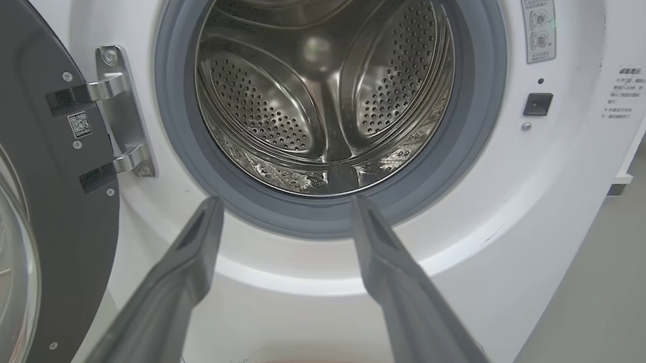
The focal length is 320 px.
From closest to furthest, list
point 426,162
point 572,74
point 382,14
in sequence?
1. point 572,74
2. point 426,162
3. point 382,14

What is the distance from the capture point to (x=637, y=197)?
106.0 centimetres

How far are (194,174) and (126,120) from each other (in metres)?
0.09

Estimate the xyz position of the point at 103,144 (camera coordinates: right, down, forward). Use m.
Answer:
(-0.208, -0.035, 0.286)

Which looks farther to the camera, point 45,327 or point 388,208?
point 388,208

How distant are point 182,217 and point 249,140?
1.263 feet

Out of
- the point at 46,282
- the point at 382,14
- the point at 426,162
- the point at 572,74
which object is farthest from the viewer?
the point at 382,14

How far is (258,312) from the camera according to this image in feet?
1.48

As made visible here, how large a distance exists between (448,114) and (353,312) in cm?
28.7

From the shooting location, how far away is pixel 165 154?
0.35m

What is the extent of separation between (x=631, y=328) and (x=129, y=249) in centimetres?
91.9

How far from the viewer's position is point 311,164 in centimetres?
77.6

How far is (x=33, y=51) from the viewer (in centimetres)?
21.9

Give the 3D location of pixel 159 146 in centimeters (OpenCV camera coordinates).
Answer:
(-18.3, -3.9, 34.5)

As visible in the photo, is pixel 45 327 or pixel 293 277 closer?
pixel 45 327

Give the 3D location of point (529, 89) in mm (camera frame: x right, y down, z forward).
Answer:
(195, -87, 323)

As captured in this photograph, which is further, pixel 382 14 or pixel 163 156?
pixel 382 14

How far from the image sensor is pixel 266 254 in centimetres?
42.2

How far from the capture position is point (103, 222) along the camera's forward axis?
0.986 feet

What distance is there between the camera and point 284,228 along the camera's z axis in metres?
0.40

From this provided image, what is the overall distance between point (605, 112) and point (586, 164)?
54 mm

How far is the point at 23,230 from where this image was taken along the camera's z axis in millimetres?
176

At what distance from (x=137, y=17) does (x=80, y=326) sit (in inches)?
12.13
